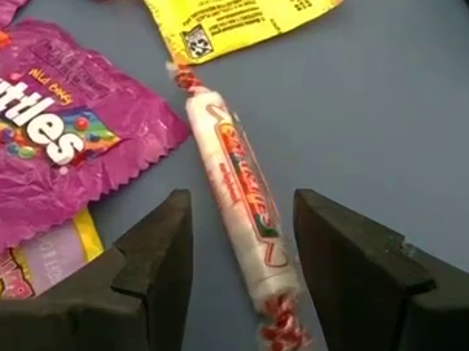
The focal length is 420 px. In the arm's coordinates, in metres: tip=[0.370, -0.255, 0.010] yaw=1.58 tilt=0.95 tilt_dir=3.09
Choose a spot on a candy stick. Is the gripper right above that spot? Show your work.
Candy stick: at (240, 189)
Spot straight below the gripper: (239, 216)
Offset right in the picture ~ 0.000 m
Offset up in the picture ~ 0.007 m
Picture right, in the arm's axes = (cos(yaw), sin(yaw)) = (cos(1.58), sin(1.58)) = (-0.009, 1.000)
Picture up, in the arm's axes = (-sin(yaw), cos(yaw)) = (-1.000, -0.009)
Move = offset right * picture right + offset up * picture up = 0.000 * (-0.009, 1.000) + 0.007 * (-1.000, -0.009) = (-0.007, 0.000) m
Target = tip + move = (0.370, -0.255) + (-0.007, 0.000) = (0.363, -0.255) m
Distance to move = sqrt((-0.007)**2 + 0.000**2) = 0.007 m
Lined up (within 0.02 m)? 0.007 < 0.02, so yes
